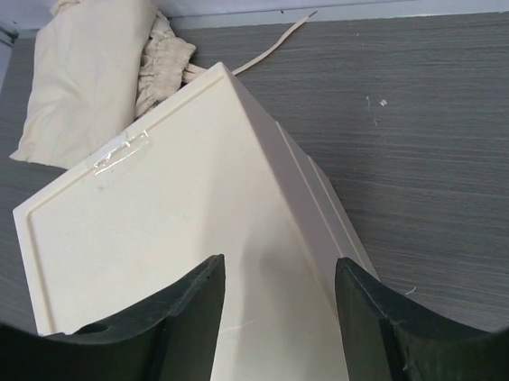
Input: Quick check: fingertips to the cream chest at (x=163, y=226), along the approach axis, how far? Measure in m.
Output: 0.036
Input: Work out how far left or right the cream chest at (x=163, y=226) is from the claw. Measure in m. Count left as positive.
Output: 0.062
